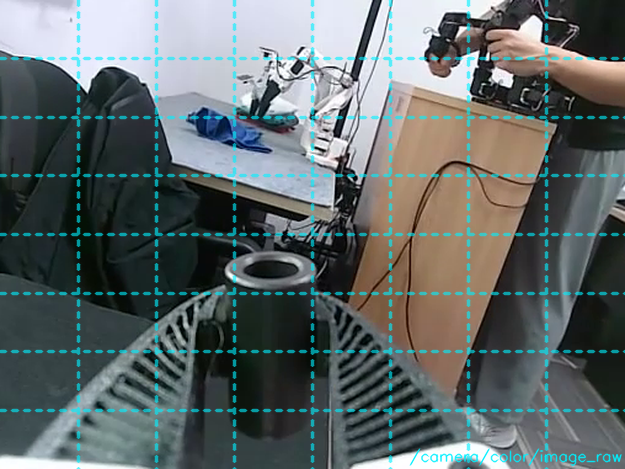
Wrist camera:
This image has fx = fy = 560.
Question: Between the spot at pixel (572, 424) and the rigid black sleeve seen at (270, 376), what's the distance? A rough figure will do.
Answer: 177 centimetres

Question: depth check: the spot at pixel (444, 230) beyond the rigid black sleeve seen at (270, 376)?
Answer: yes

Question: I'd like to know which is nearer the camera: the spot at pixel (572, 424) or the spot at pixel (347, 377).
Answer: the spot at pixel (347, 377)

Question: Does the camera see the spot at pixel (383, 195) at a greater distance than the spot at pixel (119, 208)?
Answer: yes

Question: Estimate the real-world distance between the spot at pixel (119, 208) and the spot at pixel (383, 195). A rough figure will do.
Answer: 53 centimetres

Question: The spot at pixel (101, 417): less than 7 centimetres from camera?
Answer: no

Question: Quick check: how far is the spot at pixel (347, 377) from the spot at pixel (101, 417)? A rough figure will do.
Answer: 4 centimetres

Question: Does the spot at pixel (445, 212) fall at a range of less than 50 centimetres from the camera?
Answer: no

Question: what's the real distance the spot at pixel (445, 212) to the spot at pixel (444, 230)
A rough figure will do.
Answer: 4 centimetres

